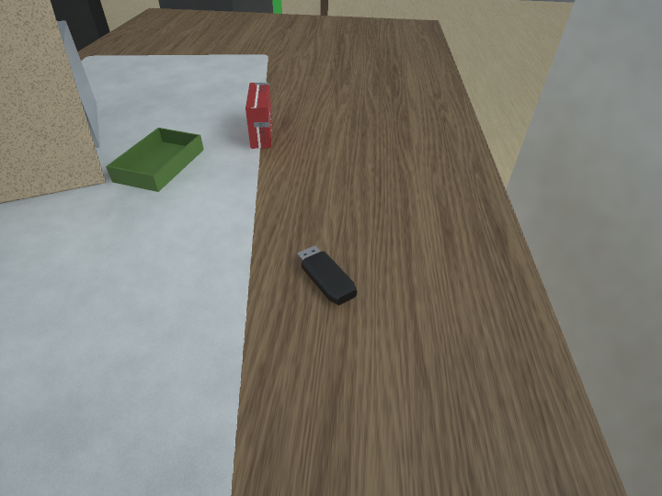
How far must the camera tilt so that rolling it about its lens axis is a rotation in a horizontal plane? 47°
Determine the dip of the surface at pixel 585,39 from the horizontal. 90°
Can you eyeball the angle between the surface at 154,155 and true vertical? 89°
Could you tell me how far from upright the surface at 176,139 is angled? 1°
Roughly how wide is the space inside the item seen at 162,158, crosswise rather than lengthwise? 1.6 inches
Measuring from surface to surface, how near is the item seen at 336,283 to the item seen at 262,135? 5.7 inches
